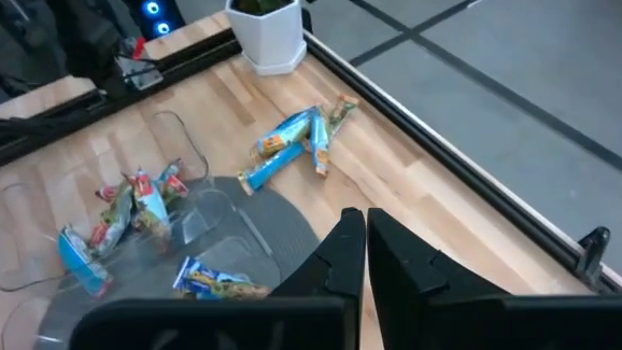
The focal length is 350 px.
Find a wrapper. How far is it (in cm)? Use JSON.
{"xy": [252, 178], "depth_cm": 53.6}
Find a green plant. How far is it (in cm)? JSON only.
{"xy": [259, 0], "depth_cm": 60.5}
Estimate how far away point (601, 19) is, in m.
2.12
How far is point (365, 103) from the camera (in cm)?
64.5
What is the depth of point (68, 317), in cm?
45.0
